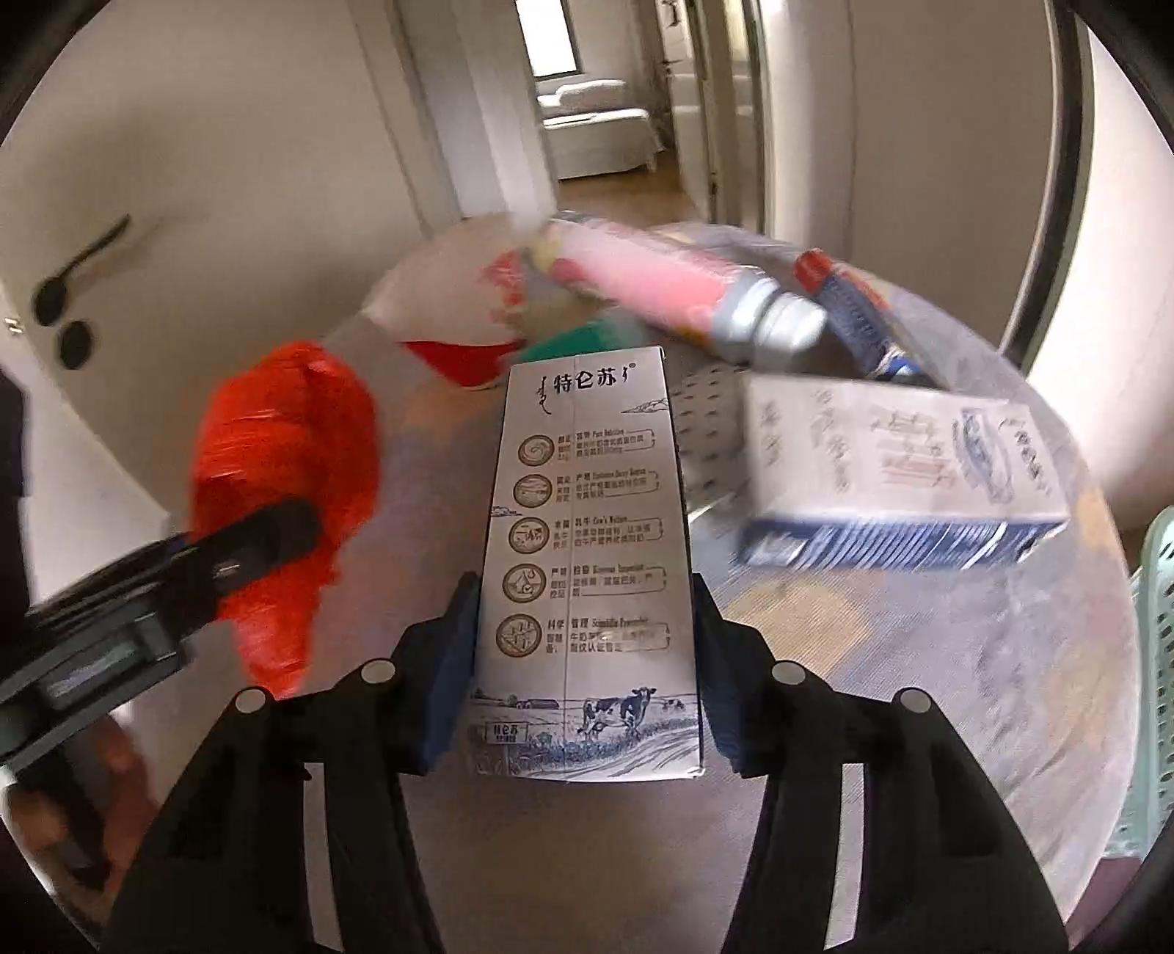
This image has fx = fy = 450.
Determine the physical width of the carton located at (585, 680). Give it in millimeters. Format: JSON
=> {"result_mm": 48}
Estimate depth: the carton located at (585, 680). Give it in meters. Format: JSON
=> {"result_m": 0.087}
